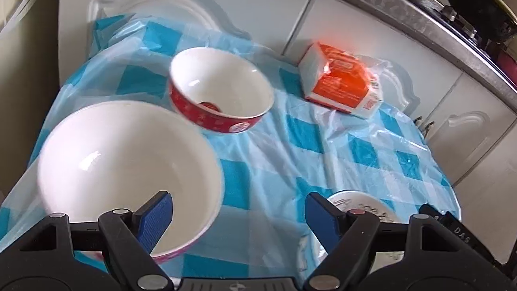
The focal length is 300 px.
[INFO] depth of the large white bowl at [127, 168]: 22 centimeters
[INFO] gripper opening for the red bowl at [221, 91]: 11 centimeters
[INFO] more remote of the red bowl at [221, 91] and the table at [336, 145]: The table
